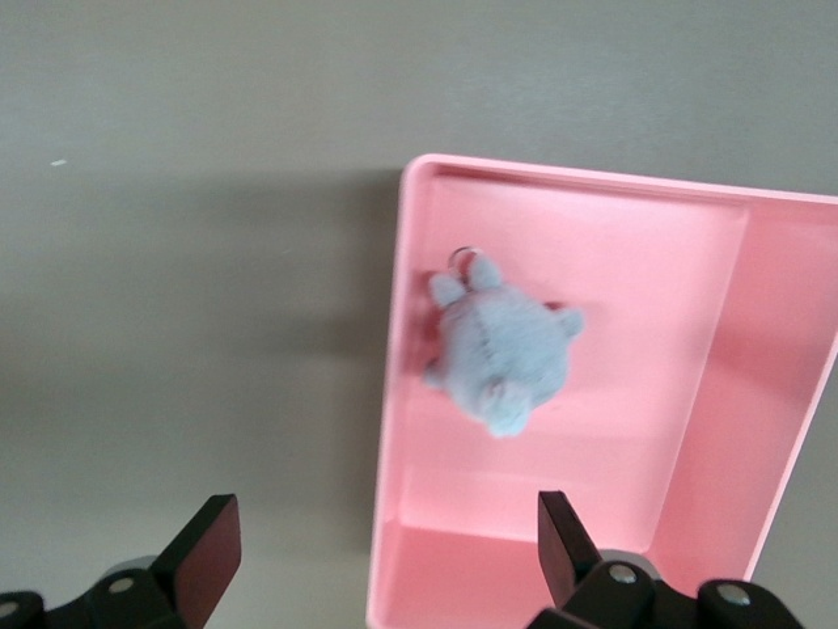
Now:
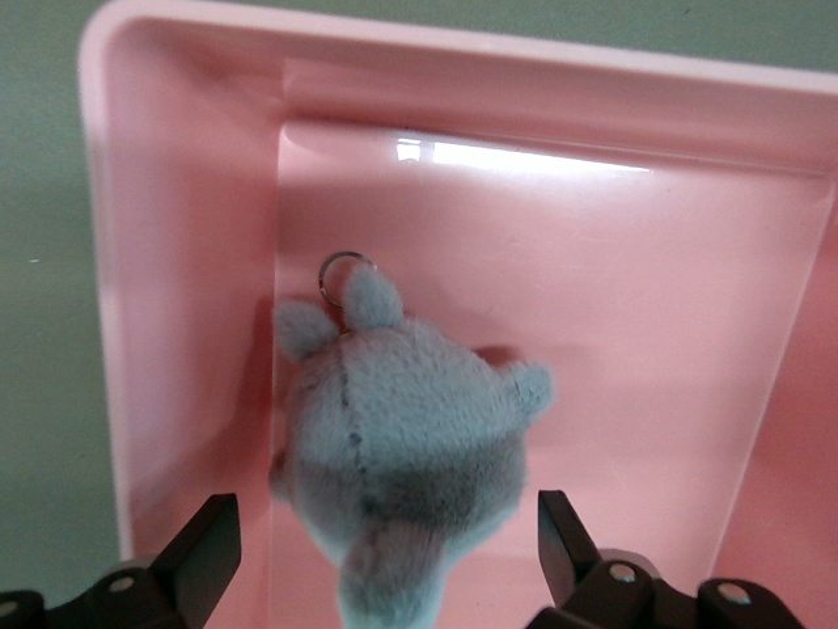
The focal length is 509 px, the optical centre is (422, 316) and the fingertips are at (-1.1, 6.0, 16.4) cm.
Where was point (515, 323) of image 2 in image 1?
[561, 288]
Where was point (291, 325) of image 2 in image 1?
[440, 287]
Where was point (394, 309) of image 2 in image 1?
[498, 278]
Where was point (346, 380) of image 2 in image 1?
[477, 314]
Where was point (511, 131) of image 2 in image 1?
[561, 182]
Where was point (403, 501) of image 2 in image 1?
[509, 371]
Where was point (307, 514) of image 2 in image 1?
[456, 381]
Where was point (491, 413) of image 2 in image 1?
[551, 332]
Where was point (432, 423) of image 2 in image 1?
[522, 334]
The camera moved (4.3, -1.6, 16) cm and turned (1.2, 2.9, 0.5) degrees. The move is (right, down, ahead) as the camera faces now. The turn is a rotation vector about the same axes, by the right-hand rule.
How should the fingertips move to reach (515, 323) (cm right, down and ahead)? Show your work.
Same point in image 1: (561, 288)
Lens distortion: small
Without the rotation = (561, 288) rotated by (-1.2, -2.9, -0.5) degrees = (533, 298)
Disparity in y = 298 - 323 = -25 px
Pixels from centre = 298 - 316 = -18 px
Depth = (focal length * move down - pixels from centre * move ahead) / disparity = (509 * (-1.6) - (-18) * 16) / (-25) = (-814.4 - (-288)) / (-25) = -526.4 / (-25) = 21.1 cm
Right of the camera = (x - centre x) * depth / focal length = (515 - 422) * 21.1 / 509 = 3.9 cm
Down from the camera = (y - centre y) * depth / focal length = (323 - 316) * 21.1 / 509 = 0.3 cm
From the fingertips = (right, down, depth) - fingertips = (3.9, 0.3, 21.1) - (-1.1, 6.0, 16.4) = (5.0, -5.7, 4.7) cm
Between the fingers? no
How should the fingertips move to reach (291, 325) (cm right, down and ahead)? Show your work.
Same point in image 1: (440, 287)
Lens distortion: small
Without the rotation = (440, 287) rotated by (-1.2, -2.9, -0.5) degrees = (414, 298)
Disparity in x = 414 - 291 = 123 px
Pixels from centre = 414 - 422 = -8 px
Depth = (focal length * move right - pixels from centre * move ahead) / disparity = (509 * 4.3 - (-8) * 16) / 123 = (2188.7 - (-128)) / 123 = 2316.7 / 123 = 18.8 cm
Right of the camera = (x - centre x) * depth / focal length = (291 - 422) * 18.8 / 509 = -4.8 cm
Down from the camera = (y - centre y) * depth / focal length = (325 - 316) * 18.8 / 509 = 0.3 cm
From the fingertips = (right, down, depth) - fingertips = (-4.8, 0.3, 18.8) - (-1.1, 6.0, 16.4) = (-3.7, -5.7, 2.4) cm
Between the fingers? no
